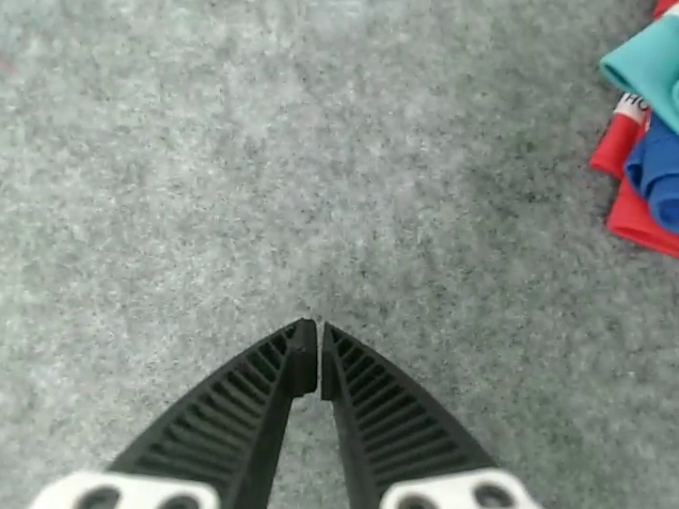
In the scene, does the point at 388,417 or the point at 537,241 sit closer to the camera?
the point at 388,417

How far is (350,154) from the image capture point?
5.80 inches

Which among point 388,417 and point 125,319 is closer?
point 388,417

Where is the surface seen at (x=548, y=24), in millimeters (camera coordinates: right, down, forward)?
(67, -74, 153)

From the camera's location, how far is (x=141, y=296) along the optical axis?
5.56 inches

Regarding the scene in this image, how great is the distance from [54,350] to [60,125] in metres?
0.067

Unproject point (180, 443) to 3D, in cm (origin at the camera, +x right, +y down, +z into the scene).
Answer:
(-2.8, 3.3, 8.6)

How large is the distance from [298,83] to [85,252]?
81 millimetres

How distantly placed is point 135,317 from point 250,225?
42mm

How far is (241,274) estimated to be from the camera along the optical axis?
0.142 metres

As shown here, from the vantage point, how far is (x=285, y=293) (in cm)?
14.1

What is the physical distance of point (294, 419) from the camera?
0.135 m

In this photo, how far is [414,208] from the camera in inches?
5.72

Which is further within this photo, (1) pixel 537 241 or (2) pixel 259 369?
(1) pixel 537 241

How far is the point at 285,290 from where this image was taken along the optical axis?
0.141 metres

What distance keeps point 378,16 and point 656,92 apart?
3.25 inches

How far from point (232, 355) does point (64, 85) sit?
0.319 ft

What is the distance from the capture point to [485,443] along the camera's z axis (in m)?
0.135

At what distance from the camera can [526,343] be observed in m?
0.140

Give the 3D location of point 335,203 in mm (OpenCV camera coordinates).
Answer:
(-1, -15, 145)
